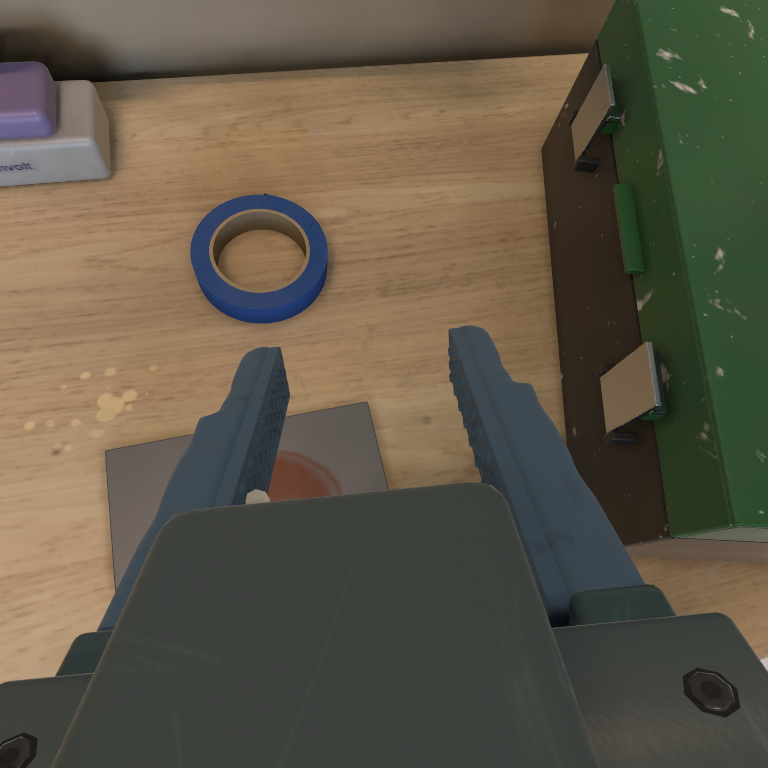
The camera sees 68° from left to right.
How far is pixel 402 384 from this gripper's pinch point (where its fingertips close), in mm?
300

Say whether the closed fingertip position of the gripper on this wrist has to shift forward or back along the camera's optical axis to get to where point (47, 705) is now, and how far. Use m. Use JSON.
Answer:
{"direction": "back", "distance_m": 0.109}

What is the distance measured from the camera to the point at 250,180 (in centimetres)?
52.4

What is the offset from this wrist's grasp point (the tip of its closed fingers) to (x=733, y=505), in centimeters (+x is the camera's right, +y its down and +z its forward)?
(17.4, 6.5, 10.4)

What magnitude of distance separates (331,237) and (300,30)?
0.222m

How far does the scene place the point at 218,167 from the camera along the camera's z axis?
52.5cm

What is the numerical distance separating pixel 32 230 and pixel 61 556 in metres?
0.275

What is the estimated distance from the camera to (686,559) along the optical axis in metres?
0.439

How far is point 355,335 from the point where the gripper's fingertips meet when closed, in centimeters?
31.3

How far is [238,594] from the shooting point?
41 millimetres

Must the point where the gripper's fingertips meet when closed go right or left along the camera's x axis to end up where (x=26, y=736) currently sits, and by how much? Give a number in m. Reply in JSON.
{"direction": "left", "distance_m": 0.031}

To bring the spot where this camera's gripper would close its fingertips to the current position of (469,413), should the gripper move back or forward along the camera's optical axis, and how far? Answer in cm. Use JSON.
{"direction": "back", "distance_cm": 3.7}

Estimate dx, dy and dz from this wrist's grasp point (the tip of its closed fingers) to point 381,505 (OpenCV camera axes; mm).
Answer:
(5, 17, -120)

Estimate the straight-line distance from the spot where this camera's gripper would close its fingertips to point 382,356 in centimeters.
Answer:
30.7

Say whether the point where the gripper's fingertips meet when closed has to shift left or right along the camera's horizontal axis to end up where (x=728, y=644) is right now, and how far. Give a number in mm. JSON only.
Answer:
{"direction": "right", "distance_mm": 40}

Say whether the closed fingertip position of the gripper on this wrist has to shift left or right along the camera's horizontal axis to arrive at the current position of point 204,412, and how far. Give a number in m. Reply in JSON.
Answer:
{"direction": "left", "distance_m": 0.135}

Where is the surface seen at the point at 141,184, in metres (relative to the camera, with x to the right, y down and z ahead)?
(-0.218, -0.180, 0.509)

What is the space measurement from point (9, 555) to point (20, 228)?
0.887 ft

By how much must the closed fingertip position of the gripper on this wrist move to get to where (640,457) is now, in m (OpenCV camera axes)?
(0.166, 0.053, 0.186)

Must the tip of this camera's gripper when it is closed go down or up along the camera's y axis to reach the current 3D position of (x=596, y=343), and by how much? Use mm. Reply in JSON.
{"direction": "up", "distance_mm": 24}
